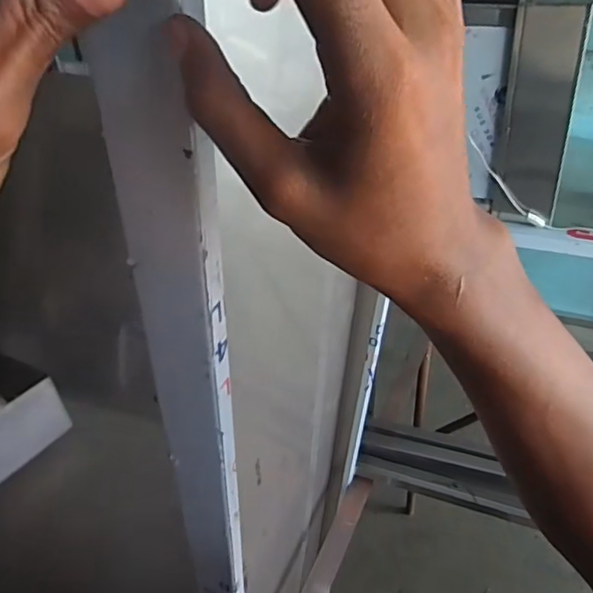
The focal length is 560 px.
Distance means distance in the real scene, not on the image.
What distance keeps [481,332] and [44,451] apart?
2.148 meters

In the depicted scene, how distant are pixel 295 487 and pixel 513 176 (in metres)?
1.034

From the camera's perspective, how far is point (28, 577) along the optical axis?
75.25 inches

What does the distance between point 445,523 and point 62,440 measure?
1383 mm

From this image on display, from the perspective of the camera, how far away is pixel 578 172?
197.9 cm

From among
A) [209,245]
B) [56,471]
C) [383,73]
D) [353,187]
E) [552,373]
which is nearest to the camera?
[383,73]

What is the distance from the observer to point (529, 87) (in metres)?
1.364

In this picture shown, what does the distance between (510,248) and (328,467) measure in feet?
2.609

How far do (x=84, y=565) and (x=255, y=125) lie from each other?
2181 millimetres

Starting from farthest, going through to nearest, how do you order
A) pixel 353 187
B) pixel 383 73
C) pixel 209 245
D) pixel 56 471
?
1. pixel 56 471
2. pixel 209 245
3. pixel 353 187
4. pixel 383 73

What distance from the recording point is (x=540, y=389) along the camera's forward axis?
22.7 centimetres

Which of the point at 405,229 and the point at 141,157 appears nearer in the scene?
the point at 405,229

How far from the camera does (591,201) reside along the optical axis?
1.604 m

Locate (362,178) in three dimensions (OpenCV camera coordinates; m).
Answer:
(0.021, -0.035, 0.174)

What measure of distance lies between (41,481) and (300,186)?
2182 mm

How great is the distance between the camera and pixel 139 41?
0.207 meters

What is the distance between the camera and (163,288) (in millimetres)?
274

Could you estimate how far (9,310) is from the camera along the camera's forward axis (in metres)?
2.430

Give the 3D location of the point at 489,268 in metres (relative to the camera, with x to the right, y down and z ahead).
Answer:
(0.079, -0.011, 0.219)

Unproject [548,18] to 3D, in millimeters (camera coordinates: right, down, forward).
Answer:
(572, -622, 1260)

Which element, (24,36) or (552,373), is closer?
(24,36)

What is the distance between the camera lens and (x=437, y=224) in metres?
0.194

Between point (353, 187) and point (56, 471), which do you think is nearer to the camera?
point (353, 187)
